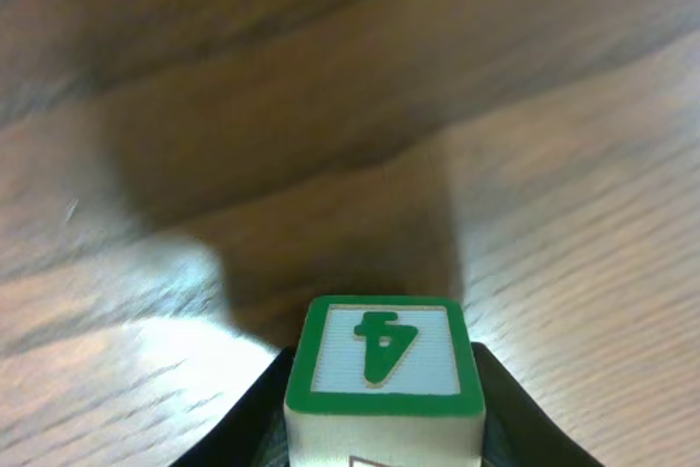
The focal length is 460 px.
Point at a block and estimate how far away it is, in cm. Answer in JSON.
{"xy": [385, 397], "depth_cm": 6.7}
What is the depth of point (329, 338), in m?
0.078
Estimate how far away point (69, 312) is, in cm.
8.5
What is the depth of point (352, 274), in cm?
9.1
